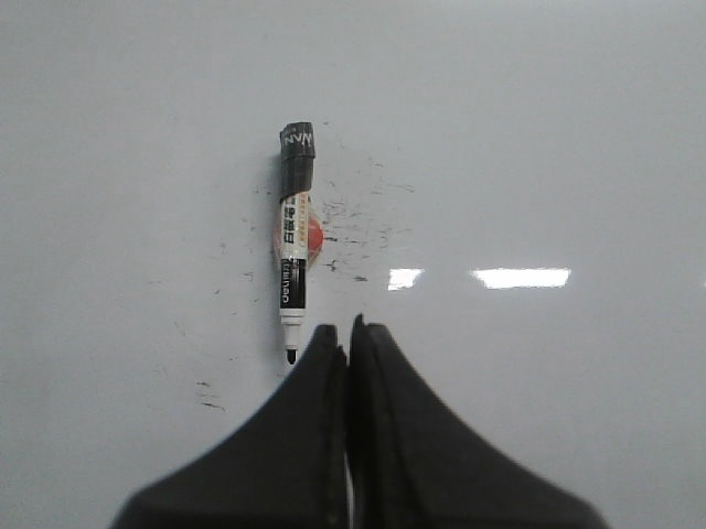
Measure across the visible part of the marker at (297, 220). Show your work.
True span ≈ 13.1 cm
Edges: (297, 123), (297, 348)
Apparent span = 348 − 123 = 225 px
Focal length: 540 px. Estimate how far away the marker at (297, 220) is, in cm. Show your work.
Distance = focal length × true span ÷ apparent span = 540 × 13.1 ÷ 225 = 31.4 cm
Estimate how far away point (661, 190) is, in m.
0.340
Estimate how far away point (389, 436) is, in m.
0.074
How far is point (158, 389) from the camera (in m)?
0.324
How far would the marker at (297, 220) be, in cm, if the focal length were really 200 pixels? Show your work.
Distance = focal length × true span ÷ apparent span = 200 × 13.1 ÷ 225 = 11.6 cm
